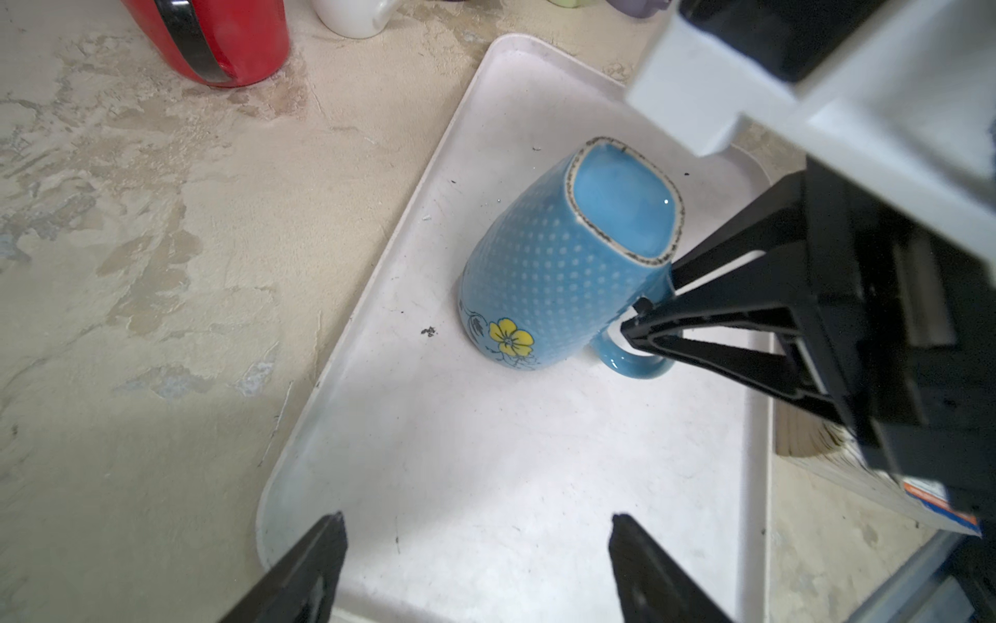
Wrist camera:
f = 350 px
After turning the image a quarter turn counterclockwise, would the red mug near (223, 42) sit above or below the blue mug near (576, 252)?
Below.
If this photo is mirrored horizontally, which side of the red mug near (223, 42) will the blue mug near (576, 252) be on, left or right?
Left.
With equal real widths, which would appear narrower in the image: the red mug near (223, 42) or the blue mug near (576, 252)?
The red mug.
Suppose a leash fixed at the camera lets a toy go as far as the blue mug near (576, 252) at most. Could the toy get to the red mug near (223, 42)?
No.
